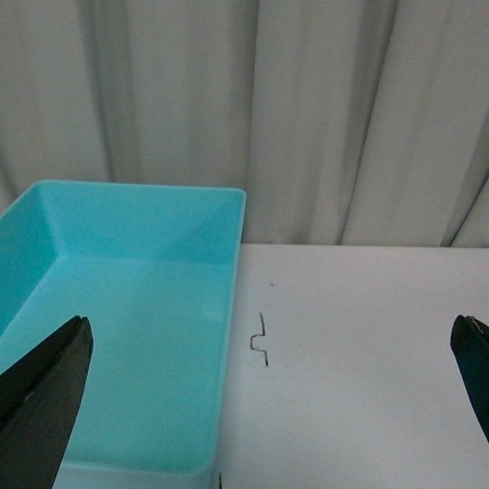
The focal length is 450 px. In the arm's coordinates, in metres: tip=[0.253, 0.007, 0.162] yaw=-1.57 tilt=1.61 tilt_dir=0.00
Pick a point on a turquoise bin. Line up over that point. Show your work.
Turquoise bin: pixel (12, 320)
Going straight down, the gripper lands: below the image
Error right in the image ≈ -0.221 m
Error up in the image ≈ 0.285 m
Image right, in the arm's axes = (cos(yaw), sin(yaw)) = (cos(-1.57), sin(-1.57)) = (0.001, -1.000)
Image up, in the arm's axes = (-sin(yaw), cos(yaw)) = (1.000, 0.001)
Move = error right × image right + error up × image up = -0.221 × (0.001, -1.000) + 0.285 × (1.000, 0.001) = (0.285, 0.221) m
New position = tip + move = (0.253, 0.007) + (0.285, 0.221) = (0.538, 0.228) m
Length of the move = √(0.285² + 0.221²) = 0.361 m
Lined up to begin with (within 0.02 m)? 0.361 ≥ 0.02, so no
